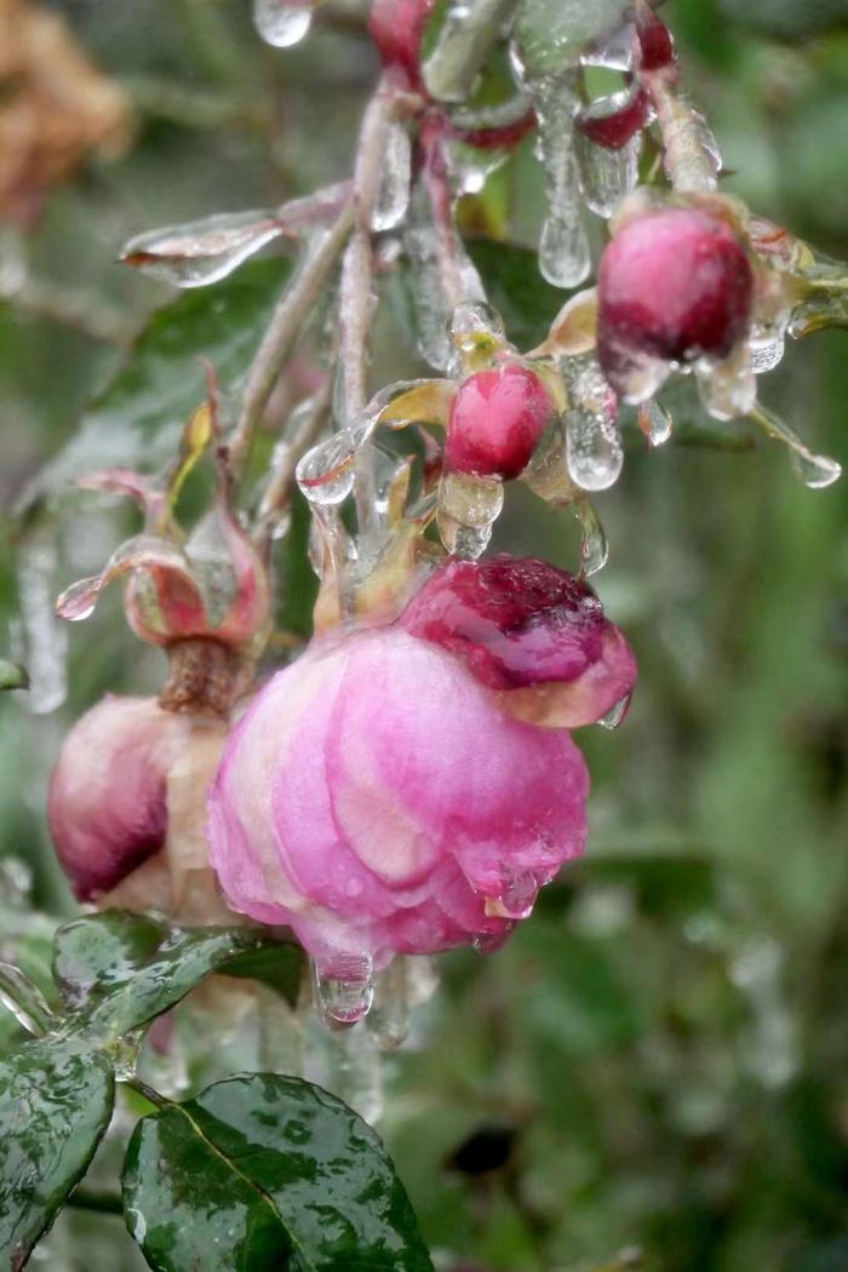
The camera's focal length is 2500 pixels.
(1) Of the ice-covered leaf at (170, 378) and the ice-encased rose at (390, 804), which lies nearer to the camera?
Solution: ice-encased rose
(2) Check the length of the ice bead on stem at (561, 184). Use centimeters. Leave out the unit.
Solution: 2.5
(3) Looking at the plant stem at (287, 332), how wide is it? Use centimeters. Leave out the unit.
Solution: 0.4
(4) Do you know how wide the ice-encased rose at (390, 804) is? Use centimeters. Leave out the unit.
Solution: 3.9
(5) How far apart, point to point, are the ice bead on stem at (561, 184) and the plant stem at (287, 332)? Use centimeters. Leave out the unit.
Solution: 3.8
